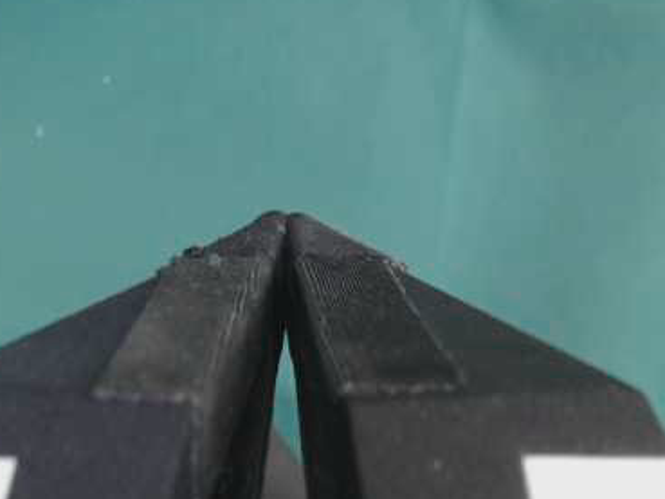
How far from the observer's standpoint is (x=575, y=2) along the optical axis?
466 millimetres

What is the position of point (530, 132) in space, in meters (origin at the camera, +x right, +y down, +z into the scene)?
(0.080, -0.047, 0.467)

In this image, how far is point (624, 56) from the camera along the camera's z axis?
18.54 inches

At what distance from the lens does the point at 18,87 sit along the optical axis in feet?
1.422

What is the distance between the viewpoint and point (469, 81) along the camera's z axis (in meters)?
0.461

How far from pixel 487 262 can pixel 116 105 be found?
0.528 ft

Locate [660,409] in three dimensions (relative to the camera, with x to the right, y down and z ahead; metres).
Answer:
(0.136, 0.066, 0.486)

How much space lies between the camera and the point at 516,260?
0.469 m

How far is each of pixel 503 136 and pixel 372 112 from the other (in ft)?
0.179

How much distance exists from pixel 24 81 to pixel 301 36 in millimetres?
109

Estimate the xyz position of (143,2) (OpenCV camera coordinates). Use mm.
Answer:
(-73, -96, 439)

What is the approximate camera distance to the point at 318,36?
0.450 meters

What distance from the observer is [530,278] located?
18.53 inches

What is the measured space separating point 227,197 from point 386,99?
74 mm

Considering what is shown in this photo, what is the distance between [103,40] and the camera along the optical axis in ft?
1.435

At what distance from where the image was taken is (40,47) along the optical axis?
434 millimetres

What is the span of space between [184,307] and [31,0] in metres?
0.357

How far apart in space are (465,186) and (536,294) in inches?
2.08
